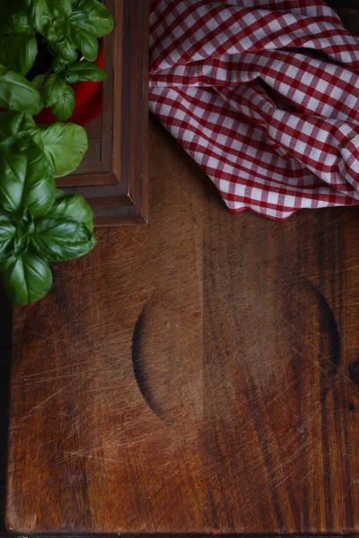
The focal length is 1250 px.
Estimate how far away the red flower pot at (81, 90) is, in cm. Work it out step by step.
Endpoints: (103, 41), (35, 121)
True size ≈ 5.5 cm
Size in pixels = √((103 − 35)² + (121 − 41)²) = 105 px
Depth = focal length × true size / size in pixels = 1250 × 5.5 / 105 = 65.5 cm
